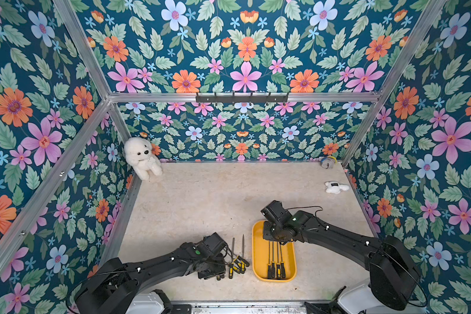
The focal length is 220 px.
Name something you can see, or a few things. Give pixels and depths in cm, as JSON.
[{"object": "white plush bear", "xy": [143, 162], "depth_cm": 108.8}]
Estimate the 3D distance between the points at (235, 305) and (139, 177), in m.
0.773
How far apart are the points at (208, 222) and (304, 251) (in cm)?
43.3
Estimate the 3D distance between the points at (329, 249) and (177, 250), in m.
0.402
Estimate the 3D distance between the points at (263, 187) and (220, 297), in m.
0.548
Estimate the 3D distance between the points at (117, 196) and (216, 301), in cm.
69.0
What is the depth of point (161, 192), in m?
1.104
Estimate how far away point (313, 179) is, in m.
1.156
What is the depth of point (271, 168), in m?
1.214
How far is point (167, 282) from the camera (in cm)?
83.2
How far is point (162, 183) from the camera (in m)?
1.141
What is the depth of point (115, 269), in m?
0.445
